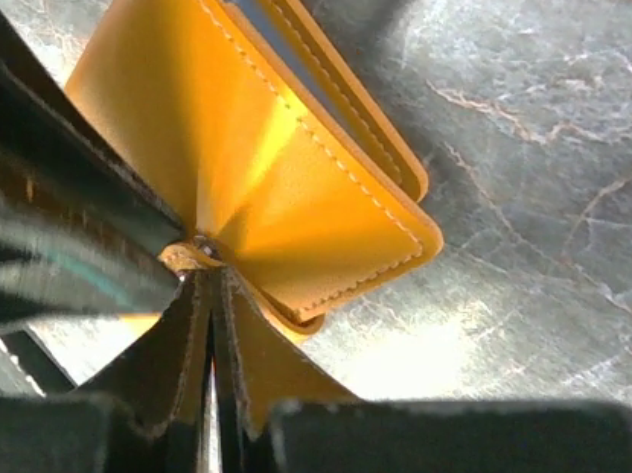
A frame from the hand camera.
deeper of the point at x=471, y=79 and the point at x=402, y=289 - The point at x=402, y=289.
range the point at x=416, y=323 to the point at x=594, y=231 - 4.4 centimetres.
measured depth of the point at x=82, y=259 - 11.8 centimetres.
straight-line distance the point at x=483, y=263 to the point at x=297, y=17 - 5.8 centimetres.
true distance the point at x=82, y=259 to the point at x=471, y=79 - 7.6 centimetres.
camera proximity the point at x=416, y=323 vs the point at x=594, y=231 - The point at x=594, y=231.
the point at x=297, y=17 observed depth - 12.0 centimetres.
